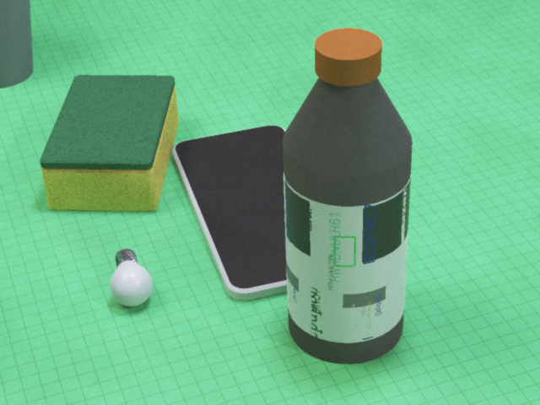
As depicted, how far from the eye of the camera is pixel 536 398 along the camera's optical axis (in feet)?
1.81

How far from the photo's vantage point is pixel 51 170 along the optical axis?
0.67 meters

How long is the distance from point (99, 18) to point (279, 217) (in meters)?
0.31

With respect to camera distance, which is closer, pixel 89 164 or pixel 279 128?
pixel 89 164

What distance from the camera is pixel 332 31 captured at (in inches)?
20.06

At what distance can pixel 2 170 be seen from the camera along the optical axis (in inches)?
28.60

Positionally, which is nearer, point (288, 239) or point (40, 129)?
point (288, 239)

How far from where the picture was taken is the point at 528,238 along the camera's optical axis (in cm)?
65.2

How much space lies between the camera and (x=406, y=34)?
859mm

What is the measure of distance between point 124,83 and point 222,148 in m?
0.08

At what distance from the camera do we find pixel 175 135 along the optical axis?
748 millimetres

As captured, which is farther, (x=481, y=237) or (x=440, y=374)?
(x=481, y=237)

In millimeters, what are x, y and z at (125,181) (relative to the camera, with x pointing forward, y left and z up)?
(671, 86, 12)

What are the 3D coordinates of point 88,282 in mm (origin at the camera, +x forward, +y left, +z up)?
(633, 102, -45)

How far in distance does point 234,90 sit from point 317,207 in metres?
0.29

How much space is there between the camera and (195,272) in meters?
0.64

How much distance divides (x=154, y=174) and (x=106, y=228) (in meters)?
0.04
